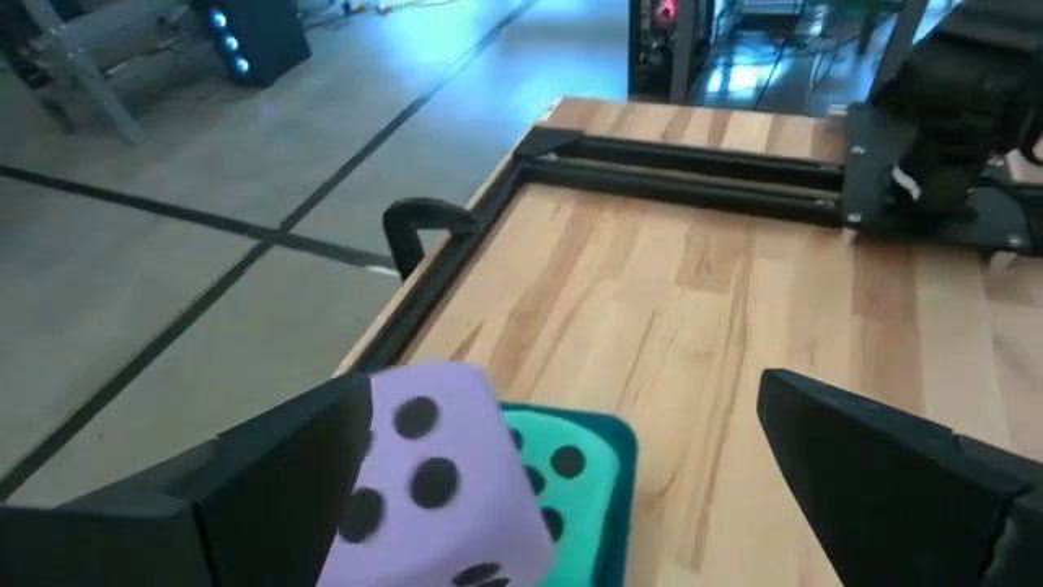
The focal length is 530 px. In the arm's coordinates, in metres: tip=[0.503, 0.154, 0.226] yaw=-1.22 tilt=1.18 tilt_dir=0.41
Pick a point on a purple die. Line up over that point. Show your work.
Purple die: at (432, 480)
Going straight down, the gripper lands: below the image
Offset right in the image ~ -0.051 m
Offset up in the image ~ 0.019 m
Image right, in the arm's axes = (cos(yaw), sin(yaw)) = (cos(-1.22), sin(-1.22)) = (0.344, -0.939)
Image up, in the arm's axes = (-sin(yaw), cos(yaw)) = (0.939, 0.344)
Move = offset right * image right + offset up * image up = -0.051 * (0.344, -0.939) + 0.019 * (0.939, 0.344) = (0.000, 0.054) m
Target = tip + move = (0.503, 0.154) + (0.000, 0.054) = (0.503, 0.208) m
Distance to move = sqrt(0.000**2 + 0.054**2) = 0.054 m
Lined up to begin with (within 0.02 m)? 0.054 >= 0.02, so no
